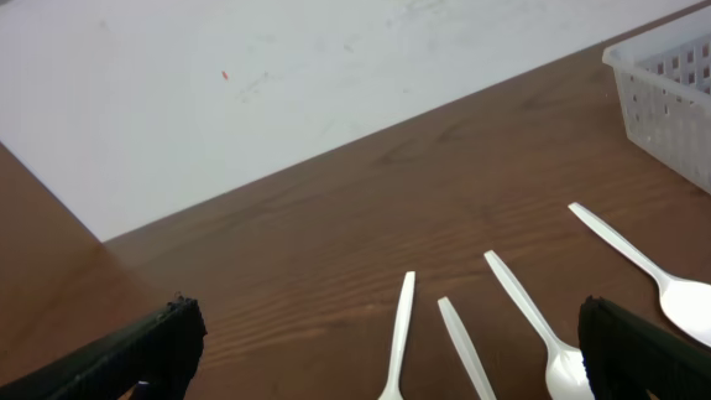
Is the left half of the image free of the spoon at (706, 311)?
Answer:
yes
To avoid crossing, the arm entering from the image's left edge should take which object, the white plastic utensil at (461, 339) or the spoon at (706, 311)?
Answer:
the white plastic utensil
